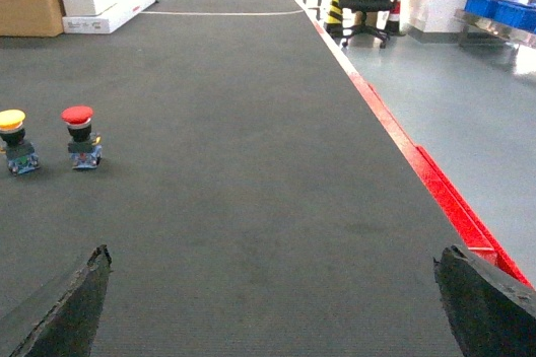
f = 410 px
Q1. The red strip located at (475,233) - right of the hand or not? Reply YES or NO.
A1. YES.

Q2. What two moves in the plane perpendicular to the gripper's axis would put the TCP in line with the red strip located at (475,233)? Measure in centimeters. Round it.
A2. 25cm right, 22cm down.

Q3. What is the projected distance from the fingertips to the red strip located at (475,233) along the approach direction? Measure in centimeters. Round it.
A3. 28cm.

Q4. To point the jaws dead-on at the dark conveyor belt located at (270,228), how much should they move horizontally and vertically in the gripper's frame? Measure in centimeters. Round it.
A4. 3cm right, 21cm down.

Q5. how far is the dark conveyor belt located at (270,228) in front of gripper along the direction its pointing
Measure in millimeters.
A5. 276mm.

